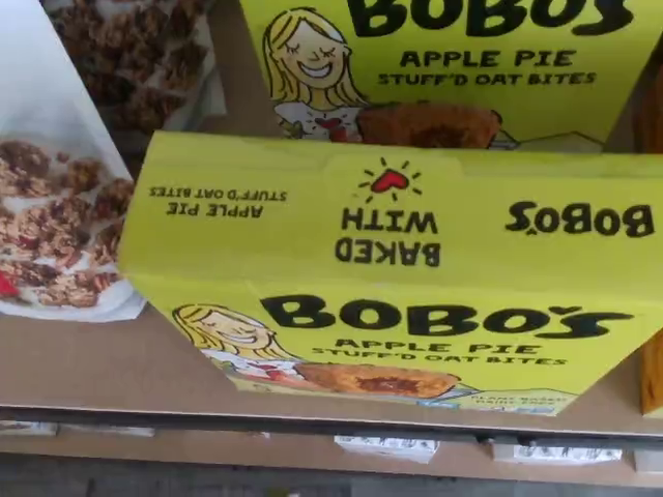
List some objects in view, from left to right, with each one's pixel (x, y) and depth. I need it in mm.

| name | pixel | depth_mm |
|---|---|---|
| white granola bag | [66, 189] | 248 |
| white granola bag | [147, 66] | 314 |
| white shelf price tag | [420, 450] | 754 |
| yellow-green snack box | [451, 279] | 168 |
| white shelf price tag | [524, 454] | 735 |
| yellow-green snack box | [554, 75] | 252 |

